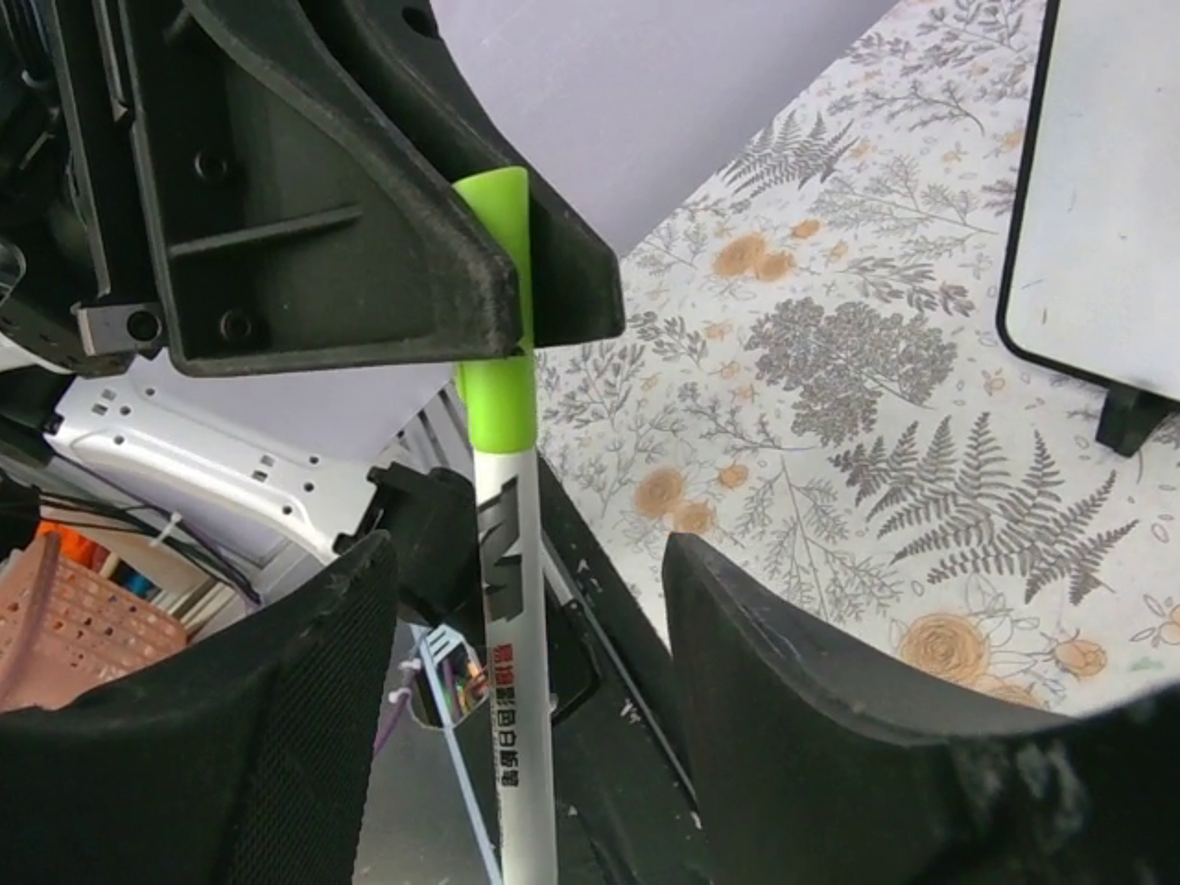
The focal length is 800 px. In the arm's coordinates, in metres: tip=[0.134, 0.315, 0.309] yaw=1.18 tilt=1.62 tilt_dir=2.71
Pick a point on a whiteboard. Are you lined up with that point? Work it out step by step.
Whiteboard: at (1158, 281)
Going straight down, the gripper lands: below the image
Gap right in the image ≈ 0.170 m
Gap up in the image ≈ 0.201 m
Image right, in the arm's axes = (cos(yaw), sin(yaw)) = (cos(1.18), sin(1.18)) = (0.381, 0.925)
Image up, in the arm's axes = (-sin(yaw), cos(yaw)) = (-0.925, 0.381)
Move = gap right · image right + gap up · image up = 0.170 · (0.381, 0.925) + 0.201 · (-0.925, 0.381) = (-0.121, 0.234) m
Target = tip + move = (0.134, 0.315) + (-0.121, 0.234) = (0.013, 0.549) m
Length of the move = √((-0.121)² + 0.234²) = 0.263 m
Lined up (within 0.02 m)? 0.263 ≥ 0.02, so no
